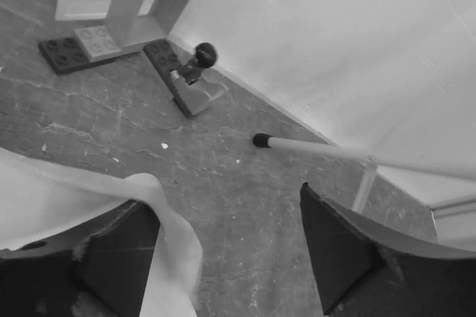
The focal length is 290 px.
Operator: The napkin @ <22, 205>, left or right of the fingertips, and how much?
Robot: Left: 160 millimetres
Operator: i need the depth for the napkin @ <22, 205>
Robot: 216 millimetres
